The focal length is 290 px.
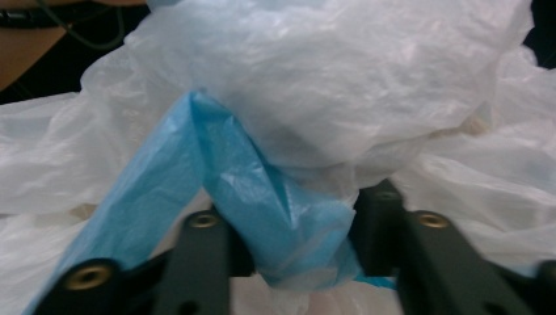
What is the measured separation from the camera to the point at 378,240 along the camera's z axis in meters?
0.08

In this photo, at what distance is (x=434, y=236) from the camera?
0.240 feet

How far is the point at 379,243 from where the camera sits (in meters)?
0.08

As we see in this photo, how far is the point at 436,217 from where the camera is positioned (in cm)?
8.2
